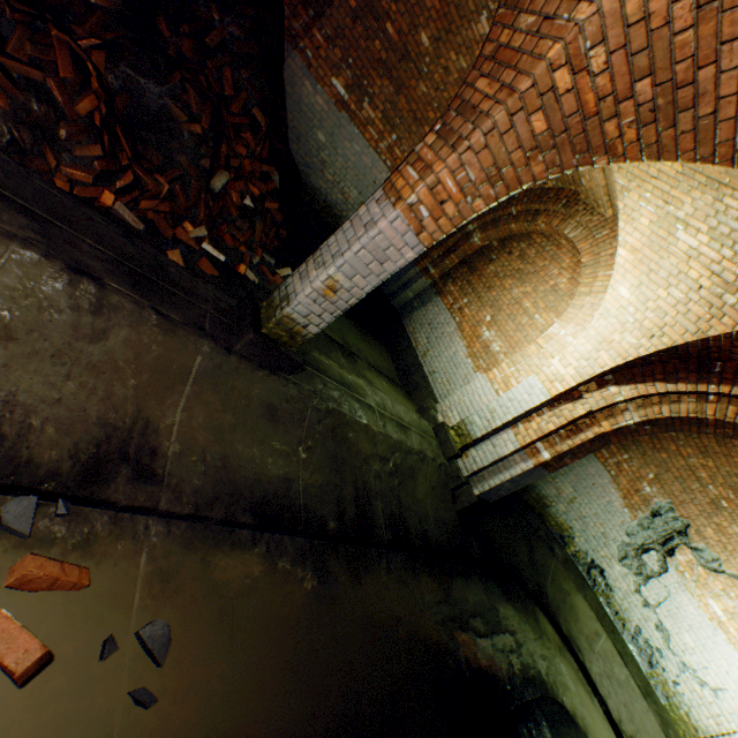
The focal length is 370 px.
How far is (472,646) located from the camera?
4.45m

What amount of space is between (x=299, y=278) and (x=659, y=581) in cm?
930

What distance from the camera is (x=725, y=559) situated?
6.99 metres

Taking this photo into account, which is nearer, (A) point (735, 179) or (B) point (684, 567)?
(A) point (735, 179)

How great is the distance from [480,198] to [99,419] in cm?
307

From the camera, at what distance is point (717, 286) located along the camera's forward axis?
3996mm

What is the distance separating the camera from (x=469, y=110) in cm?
261

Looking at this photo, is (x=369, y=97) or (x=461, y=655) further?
(x=369, y=97)

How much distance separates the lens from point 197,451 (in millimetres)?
2770

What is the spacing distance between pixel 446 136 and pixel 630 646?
1009 centimetres

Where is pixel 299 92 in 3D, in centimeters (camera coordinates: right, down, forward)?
(-117, -463, 619)

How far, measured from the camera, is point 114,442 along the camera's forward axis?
234 centimetres

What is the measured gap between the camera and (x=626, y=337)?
496 cm

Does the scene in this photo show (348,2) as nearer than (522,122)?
No

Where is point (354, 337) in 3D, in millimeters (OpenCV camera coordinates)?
(-290, -637, 7414)

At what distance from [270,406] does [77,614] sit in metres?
1.92

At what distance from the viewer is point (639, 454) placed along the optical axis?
6.95 metres

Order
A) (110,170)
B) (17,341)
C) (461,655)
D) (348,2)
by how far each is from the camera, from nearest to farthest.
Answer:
1. (17,341)
2. (110,170)
3. (461,655)
4. (348,2)

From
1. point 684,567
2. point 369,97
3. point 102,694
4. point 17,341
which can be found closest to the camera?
point 102,694

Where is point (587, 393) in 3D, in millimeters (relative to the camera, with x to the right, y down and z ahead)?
(3127, 355, 5281)

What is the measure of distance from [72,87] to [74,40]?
1.17 ft

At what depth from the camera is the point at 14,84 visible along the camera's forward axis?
2.67 m

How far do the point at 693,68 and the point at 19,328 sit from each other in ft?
13.5
